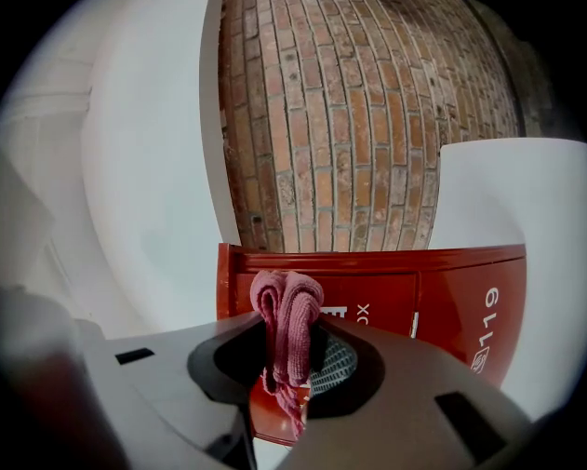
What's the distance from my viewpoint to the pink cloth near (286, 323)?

7.6 cm

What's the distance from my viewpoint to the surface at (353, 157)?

36.8 cm

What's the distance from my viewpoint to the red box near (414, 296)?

10.9 cm

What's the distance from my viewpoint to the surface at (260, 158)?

41.2 cm

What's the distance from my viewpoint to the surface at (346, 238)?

46.0 cm

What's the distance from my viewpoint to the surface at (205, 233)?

37.8 cm

